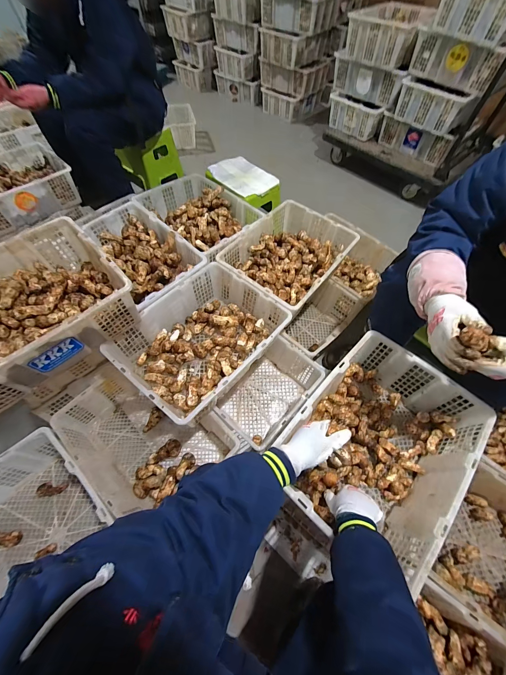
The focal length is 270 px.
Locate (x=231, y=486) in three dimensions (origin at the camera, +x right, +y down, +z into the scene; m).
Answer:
(-0.032, 0.224, 0.395)

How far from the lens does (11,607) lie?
0.153 meters

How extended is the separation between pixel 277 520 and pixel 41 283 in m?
0.994

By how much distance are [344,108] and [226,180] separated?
1.148 meters

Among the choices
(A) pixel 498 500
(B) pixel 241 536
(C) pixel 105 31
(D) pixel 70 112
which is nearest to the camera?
(B) pixel 241 536

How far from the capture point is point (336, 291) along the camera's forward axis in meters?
1.164

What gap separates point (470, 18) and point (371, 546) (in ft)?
6.857

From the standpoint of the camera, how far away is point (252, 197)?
1.211 meters

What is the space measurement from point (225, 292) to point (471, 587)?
46.52 inches

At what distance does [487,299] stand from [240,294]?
0.715 meters

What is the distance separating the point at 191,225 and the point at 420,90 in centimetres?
148.7

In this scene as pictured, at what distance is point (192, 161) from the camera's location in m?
1.983

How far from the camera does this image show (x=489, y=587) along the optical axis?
0.739 m

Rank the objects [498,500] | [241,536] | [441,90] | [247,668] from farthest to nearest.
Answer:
1. [441,90]
2. [498,500]
3. [241,536]
4. [247,668]

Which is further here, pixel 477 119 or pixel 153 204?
pixel 477 119

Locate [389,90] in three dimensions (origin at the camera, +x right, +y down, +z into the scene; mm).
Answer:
(820, -1468, 1612)

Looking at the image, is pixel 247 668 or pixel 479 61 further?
pixel 479 61

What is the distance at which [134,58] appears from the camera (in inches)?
47.60

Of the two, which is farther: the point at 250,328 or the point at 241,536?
the point at 250,328

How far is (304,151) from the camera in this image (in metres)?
2.115

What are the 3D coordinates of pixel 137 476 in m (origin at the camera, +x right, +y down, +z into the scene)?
(-0.372, 0.452, 0.854)

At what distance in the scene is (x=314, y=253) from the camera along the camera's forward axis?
1078mm

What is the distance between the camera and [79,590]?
17.0cm
